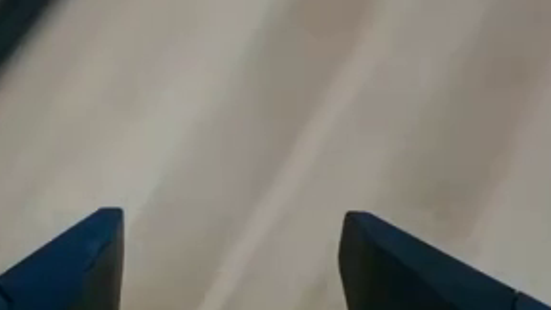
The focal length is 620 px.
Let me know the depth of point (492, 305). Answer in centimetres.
7.5 centimetres from the camera.
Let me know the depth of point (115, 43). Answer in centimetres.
32.5 centimetres from the camera.
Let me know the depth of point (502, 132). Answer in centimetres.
34.0 centimetres from the camera.
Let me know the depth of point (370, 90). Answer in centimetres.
33.7 centimetres from the camera.
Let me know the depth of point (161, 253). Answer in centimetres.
29.6 centimetres from the camera.
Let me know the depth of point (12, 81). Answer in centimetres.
30.9 centimetres from the camera.
